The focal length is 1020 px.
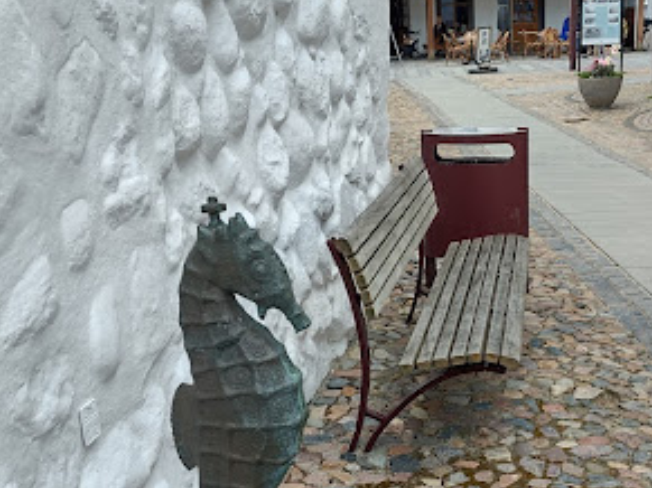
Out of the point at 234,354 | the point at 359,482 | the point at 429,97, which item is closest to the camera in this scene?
the point at 234,354

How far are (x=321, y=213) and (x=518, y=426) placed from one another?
5.14ft

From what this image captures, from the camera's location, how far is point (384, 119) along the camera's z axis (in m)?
7.36

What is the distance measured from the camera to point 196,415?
2445 millimetres

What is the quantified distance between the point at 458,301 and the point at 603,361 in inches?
40.2

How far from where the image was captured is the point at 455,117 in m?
16.4

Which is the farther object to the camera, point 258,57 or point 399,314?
point 399,314

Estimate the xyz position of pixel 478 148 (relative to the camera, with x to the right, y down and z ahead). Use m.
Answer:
(1.42, -0.89, 9.47)

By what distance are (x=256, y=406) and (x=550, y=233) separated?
21.0 feet

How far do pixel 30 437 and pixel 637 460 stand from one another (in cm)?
265

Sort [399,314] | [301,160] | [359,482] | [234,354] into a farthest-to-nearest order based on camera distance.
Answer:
1. [399,314]
2. [301,160]
3. [359,482]
4. [234,354]

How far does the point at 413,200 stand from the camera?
18.3 feet

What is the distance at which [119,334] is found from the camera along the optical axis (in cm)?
296

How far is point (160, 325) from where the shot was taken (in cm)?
322

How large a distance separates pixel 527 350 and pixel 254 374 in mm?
3463

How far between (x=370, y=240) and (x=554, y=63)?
87.0 feet

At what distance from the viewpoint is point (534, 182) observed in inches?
427

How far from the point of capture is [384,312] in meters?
6.50

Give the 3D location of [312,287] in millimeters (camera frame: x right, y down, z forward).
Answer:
(-61, 219, 5131)

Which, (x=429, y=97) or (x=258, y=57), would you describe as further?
(x=429, y=97)

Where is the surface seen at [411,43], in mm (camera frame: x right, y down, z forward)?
(2759, -6368, 32994)

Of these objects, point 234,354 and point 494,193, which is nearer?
point 234,354

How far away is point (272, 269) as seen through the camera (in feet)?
7.62
